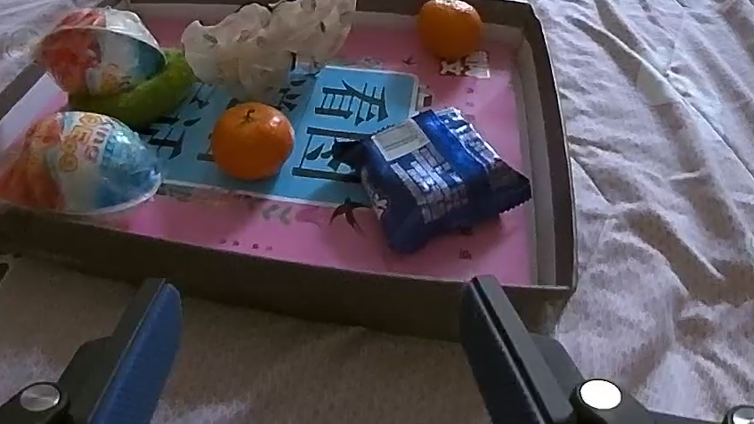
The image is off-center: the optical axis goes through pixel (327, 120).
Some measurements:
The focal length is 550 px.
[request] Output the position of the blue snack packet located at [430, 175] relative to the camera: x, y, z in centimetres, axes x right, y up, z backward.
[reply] 4.3, -1.2, -21.9
